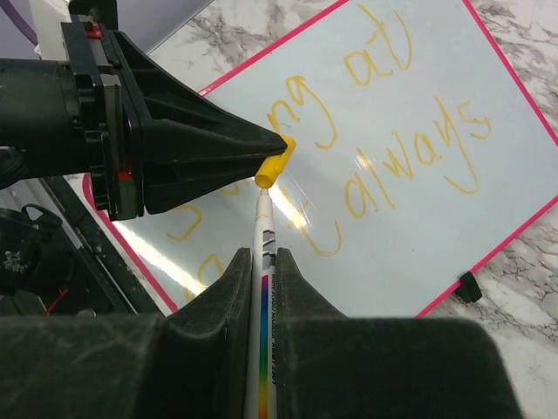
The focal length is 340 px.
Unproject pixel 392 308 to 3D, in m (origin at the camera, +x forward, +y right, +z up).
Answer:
(0.332, 0.108, -0.094)

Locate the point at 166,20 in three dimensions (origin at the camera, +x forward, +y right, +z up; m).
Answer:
(0.642, -0.217, 0.361)

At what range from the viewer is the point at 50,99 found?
150mm

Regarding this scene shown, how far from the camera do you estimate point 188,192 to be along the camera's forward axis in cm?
18.6

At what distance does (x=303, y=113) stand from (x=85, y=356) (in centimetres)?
31.3

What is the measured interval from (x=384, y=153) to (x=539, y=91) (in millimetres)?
273

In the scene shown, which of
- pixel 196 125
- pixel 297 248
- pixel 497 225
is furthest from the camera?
pixel 497 225

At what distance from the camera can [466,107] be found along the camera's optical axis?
34.8cm

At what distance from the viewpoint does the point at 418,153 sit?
1.110ft

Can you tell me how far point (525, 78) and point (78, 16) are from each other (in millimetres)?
511

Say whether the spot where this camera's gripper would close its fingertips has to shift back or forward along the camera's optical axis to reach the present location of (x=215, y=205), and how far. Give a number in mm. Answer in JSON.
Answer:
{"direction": "forward", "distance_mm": 161}

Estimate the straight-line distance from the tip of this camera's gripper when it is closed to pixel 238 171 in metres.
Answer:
0.06

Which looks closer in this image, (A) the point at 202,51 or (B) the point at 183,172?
(B) the point at 183,172

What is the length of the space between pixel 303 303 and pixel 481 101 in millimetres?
358

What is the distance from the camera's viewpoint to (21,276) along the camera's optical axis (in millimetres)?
382

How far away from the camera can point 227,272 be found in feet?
0.37

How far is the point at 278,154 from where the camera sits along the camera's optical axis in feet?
0.64

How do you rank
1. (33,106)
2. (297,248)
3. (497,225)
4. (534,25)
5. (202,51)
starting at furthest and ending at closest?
(202,51), (534,25), (497,225), (297,248), (33,106)

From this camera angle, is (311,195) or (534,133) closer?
(311,195)

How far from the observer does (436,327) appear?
0.04m

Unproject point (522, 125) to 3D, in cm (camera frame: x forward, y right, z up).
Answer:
(35.7, 25.5, 9.1)

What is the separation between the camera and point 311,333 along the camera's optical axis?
0.04 metres

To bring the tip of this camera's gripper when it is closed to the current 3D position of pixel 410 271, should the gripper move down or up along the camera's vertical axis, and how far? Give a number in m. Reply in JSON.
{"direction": "down", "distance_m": 0.039}

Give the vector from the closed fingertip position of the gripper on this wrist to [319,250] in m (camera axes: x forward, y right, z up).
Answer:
(0.173, 0.042, -0.017)

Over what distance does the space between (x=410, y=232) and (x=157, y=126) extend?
26.6cm

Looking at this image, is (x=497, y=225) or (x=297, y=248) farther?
(x=497, y=225)

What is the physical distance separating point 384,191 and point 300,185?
8.4 centimetres
